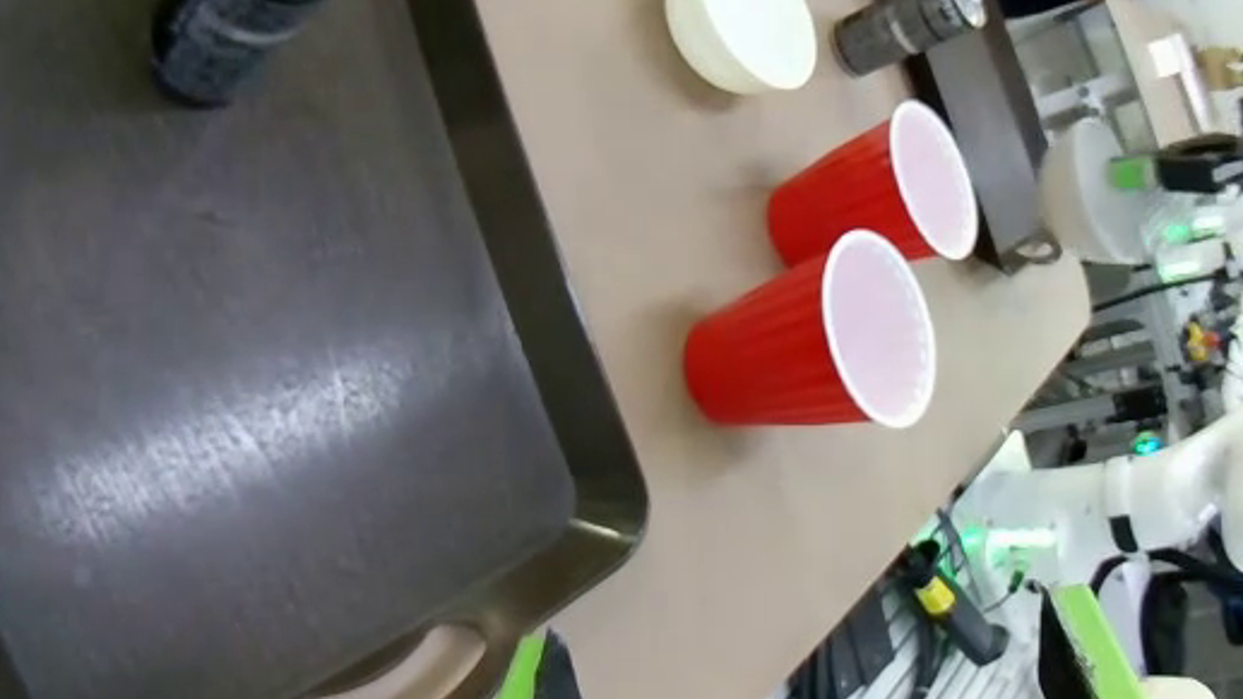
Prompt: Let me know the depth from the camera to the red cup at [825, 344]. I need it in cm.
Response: Approximately 39.8 cm.

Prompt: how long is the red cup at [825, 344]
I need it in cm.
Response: My estimate is 12.8 cm.

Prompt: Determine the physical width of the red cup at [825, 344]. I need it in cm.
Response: Around 8.3 cm across.

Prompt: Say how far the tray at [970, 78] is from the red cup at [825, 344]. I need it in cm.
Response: approx 58.4 cm

